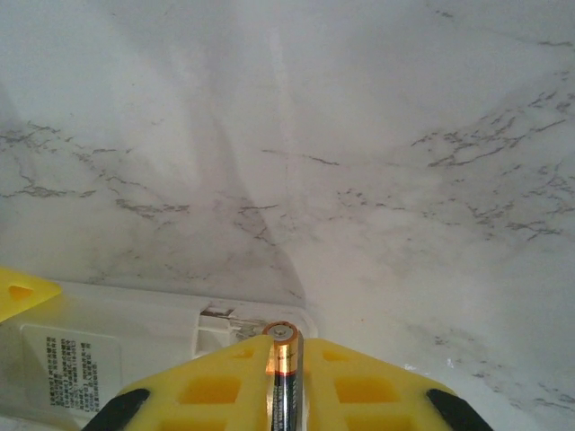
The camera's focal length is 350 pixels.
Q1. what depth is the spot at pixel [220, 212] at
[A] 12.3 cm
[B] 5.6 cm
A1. [A]

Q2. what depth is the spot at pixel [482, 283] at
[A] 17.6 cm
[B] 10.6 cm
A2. [B]

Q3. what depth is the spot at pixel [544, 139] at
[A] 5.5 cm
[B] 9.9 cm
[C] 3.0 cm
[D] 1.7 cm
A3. [B]

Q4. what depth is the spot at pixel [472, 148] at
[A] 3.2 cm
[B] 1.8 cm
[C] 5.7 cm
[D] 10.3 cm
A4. [D]

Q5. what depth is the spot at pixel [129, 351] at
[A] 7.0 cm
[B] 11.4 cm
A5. [B]

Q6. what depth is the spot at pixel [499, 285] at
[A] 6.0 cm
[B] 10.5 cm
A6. [B]

